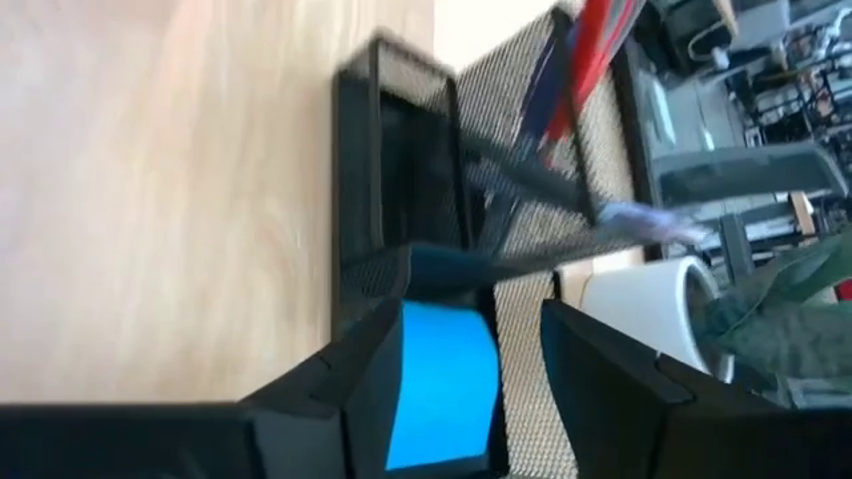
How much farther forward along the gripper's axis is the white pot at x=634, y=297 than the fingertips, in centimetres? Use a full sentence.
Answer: The white pot at x=634, y=297 lies ahead of the gripper tips, along the gripper axis, by 17 centimetres.
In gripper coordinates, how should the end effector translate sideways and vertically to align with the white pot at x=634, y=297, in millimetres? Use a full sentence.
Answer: The sideways and vertical offset from the gripper's axis to the white pot at x=634, y=297 is 134 millimetres to the right and 87 millimetres down.
